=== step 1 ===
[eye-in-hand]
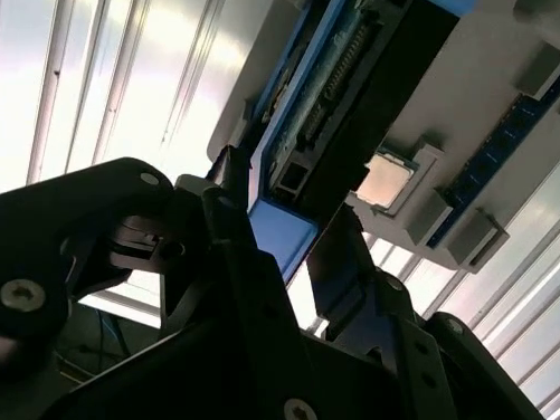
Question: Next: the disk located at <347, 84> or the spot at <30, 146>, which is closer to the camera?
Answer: the disk located at <347, 84>

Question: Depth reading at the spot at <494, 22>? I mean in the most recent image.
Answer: roughly 25.6 centimetres

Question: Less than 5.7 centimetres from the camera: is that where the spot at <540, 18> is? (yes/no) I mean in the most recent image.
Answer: no

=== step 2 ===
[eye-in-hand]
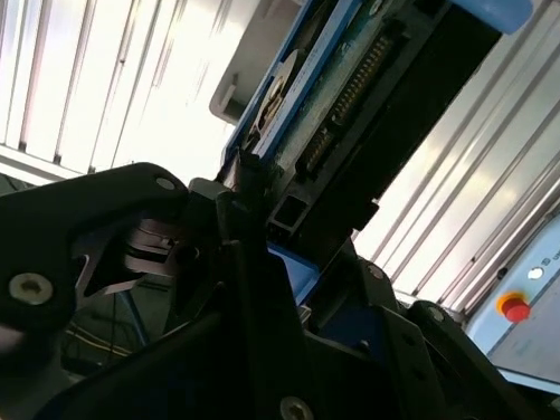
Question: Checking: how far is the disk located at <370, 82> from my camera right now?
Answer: roughly 10.7 centimetres

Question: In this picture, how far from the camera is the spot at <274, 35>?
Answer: roughly 43.3 centimetres

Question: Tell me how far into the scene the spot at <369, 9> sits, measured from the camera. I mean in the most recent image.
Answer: roughly 12.0 centimetres

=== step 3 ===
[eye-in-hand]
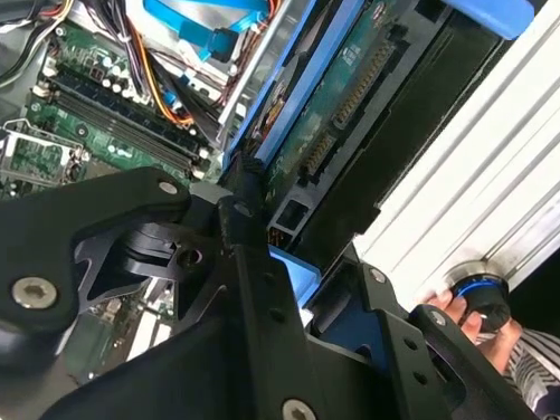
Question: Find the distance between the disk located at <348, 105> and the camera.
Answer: roughly 11.7 centimetres

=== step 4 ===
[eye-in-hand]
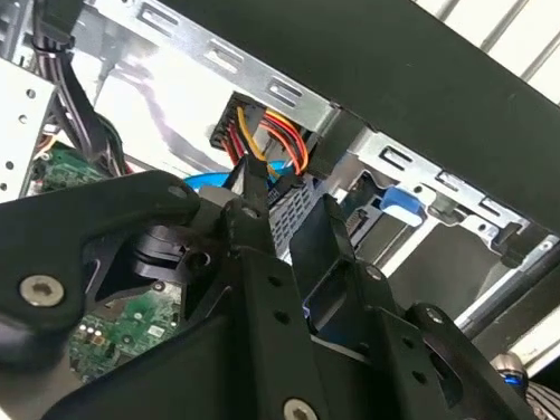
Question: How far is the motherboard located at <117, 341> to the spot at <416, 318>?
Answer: roughly 35.8 centimetres

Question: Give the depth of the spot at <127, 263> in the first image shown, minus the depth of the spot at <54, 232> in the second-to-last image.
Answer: 2.8 centimetres

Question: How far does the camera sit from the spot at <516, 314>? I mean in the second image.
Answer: roughly 54.8 centimetres

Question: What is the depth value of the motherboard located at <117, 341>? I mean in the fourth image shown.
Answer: roughly 40.5 centimetres

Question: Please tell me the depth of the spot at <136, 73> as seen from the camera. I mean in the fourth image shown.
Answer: roughly 30.2 centimetres

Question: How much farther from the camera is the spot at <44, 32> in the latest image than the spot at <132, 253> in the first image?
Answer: 2.7 centimetres

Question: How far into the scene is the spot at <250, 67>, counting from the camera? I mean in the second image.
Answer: roughly 44.7 centimetres

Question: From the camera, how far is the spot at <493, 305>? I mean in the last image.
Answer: roughly 19.9 centimetres

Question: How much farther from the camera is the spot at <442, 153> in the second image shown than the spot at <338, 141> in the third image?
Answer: 39.1 centimetres

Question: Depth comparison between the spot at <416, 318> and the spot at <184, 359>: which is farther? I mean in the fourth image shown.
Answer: the spot at <416, 318>

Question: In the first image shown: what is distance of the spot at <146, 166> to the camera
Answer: roughly 11.1 centimetres

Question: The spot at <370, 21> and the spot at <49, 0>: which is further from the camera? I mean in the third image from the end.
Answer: the spot at <49, 0>

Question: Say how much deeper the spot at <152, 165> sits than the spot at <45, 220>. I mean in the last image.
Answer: roughly 25.9 centimetres

